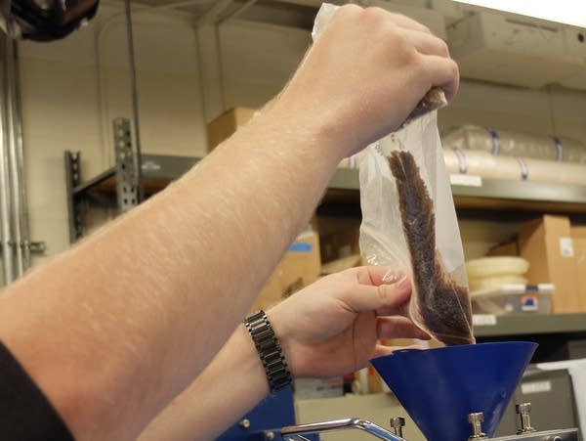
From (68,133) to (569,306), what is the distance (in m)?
1.82

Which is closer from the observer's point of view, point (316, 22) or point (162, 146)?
point (316, 22)

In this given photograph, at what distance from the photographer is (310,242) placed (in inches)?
95.3

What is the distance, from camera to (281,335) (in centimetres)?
107

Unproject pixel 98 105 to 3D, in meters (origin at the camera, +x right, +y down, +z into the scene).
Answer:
(-0.64, -0.38, 2.71)

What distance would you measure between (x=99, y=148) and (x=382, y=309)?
184 cm

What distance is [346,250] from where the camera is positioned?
2.65 m

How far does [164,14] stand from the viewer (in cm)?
289

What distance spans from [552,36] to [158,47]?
1.44 metres

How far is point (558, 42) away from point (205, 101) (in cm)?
133

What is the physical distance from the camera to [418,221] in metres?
0.87

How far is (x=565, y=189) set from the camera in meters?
3.06

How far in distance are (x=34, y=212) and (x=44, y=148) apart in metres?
0.21

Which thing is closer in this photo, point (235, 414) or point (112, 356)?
point (112, 356)

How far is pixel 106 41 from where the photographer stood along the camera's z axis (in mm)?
2758

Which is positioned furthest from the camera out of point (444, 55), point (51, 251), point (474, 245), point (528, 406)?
point (474, 245)

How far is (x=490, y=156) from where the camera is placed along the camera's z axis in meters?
2.93

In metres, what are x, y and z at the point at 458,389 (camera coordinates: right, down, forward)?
(0.17, 0.17, 0.83)

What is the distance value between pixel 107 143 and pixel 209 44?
56 cm

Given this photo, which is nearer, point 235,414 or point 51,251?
point 235,414

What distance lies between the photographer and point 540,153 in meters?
3.27

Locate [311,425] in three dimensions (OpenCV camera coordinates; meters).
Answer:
(0.02, 0.21, 0.86)

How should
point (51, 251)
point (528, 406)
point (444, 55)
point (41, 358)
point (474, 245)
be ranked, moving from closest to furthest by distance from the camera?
point (41, 358), point (444, 55), point (528, 406), point (51, 251), point (474, 245)
